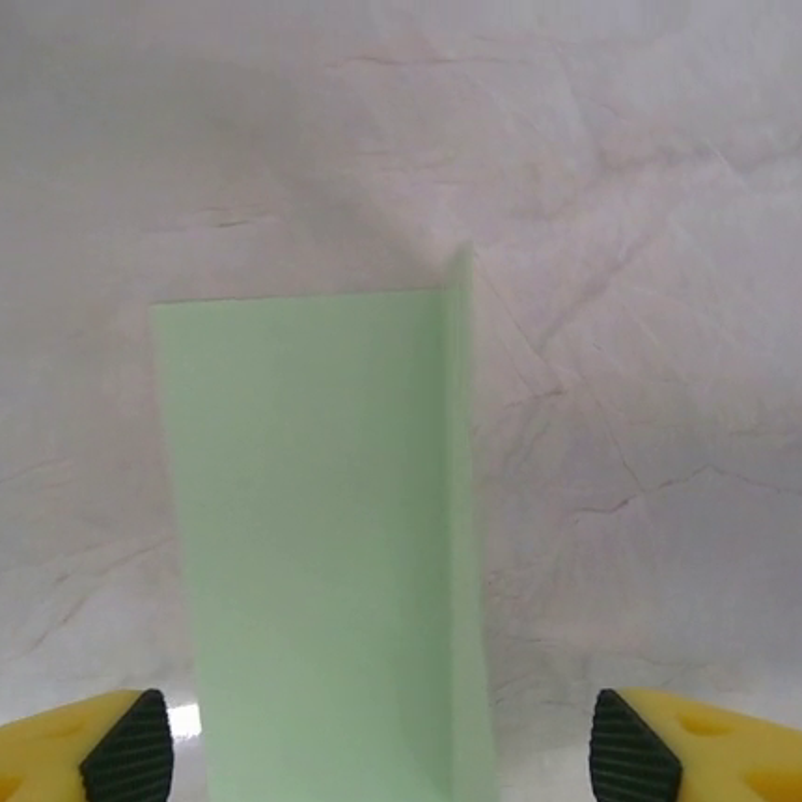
I need the approach-axis distance from the fingertips to the thin pale-green paper sheet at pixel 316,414. (Unit: inches) Format: JSON
=> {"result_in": 5.5}
Determine the left-right offset of the thin pale-green paper sheet from the fingertips. (Unit: inches) Format: JSON Use signs: + is right.
=> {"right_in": -0.7}
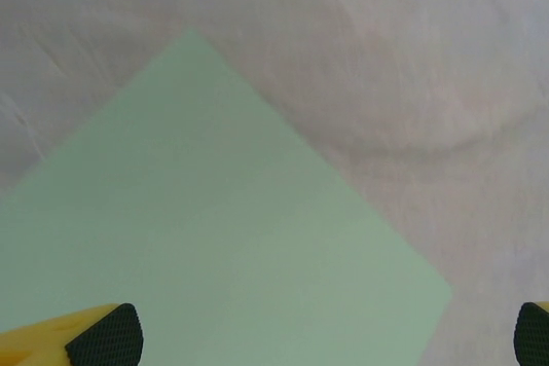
I need the approach-axis distance from the fingertips to the partly pale-green paper sheet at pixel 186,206. (Unit: inches) Format: JSON
=> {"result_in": 2.7}
Determine the left-right offset of the partly pale-green paper sheet from the fingertips. (Unit: inches) Format: JSON Count right as positive.
=> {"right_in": -2.1}
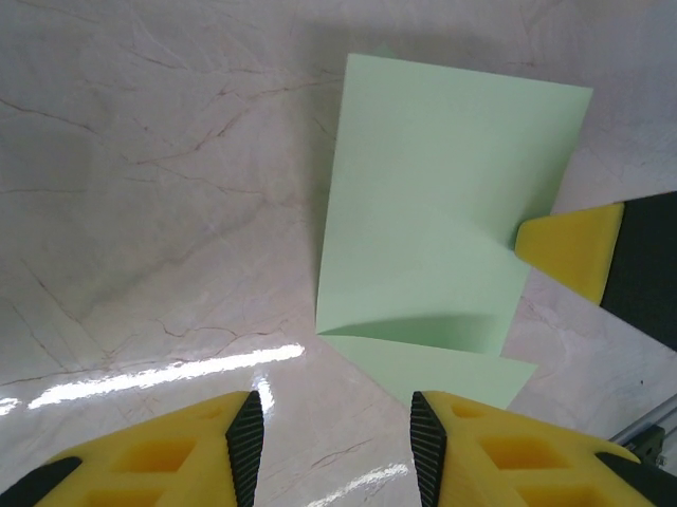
I need the approach-axis distance from the fingertips to the paper at pixel 452,155. (Unit: inches) Format: JSON
=> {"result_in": 3.2}
Determine the left-right offset of the paper at pixel 452,155 from the fingertips. (Unit: inches) Format: JSON Count right as positive.
=> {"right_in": 1.7}
